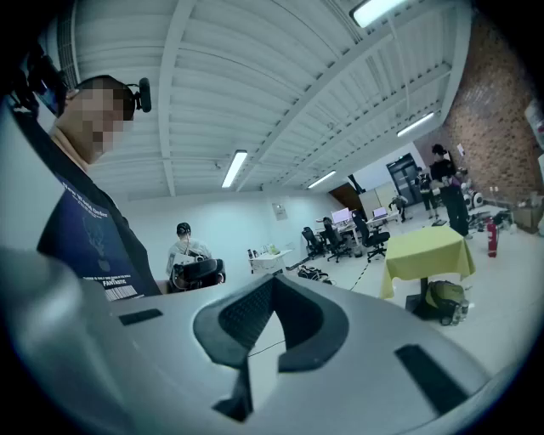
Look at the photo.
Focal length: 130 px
> Is the spot at (326, 156) out past 2 m from the camera? Reply YES or NO.
YES
> Is the spot at (261, 141) out past 0.98 m from the camera? Reply YES or NO.
YES
> Is the spot at (212, 191) out past 1.6 m from the camera? Reply YES or NO.
YES
> Is the spot at (382, 240) out past 4 m from the camera? Reply YES or NO.
NO
> Is the spot at (324, 213) out past 2 m from the camera? Reply YES or NO.
YES
> Is the spot at (209, 115) out past 1.1 m from the camera? Reply YES or NO.
YES
